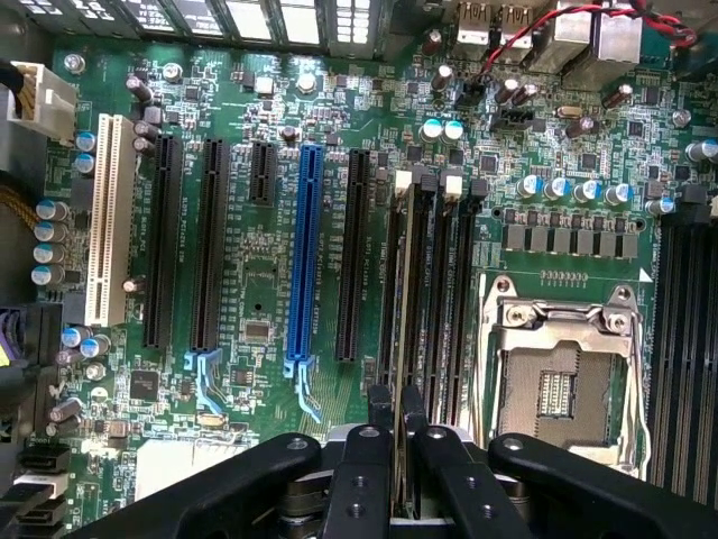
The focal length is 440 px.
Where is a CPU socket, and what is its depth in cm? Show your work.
Pixel: (561, 376)
Opposite edges: (476, 369), (641, 381)
Apparent span = sqrt((641 - 476)^2 + (381 - 369)^2) = 165 px
True span: about 7.6 cm
Depth = focal length * true span / apparent span = 440 * 7.6 / 165 = 20.3 cm
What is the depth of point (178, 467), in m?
0.187
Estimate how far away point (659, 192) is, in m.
0.197
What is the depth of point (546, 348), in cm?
19.4
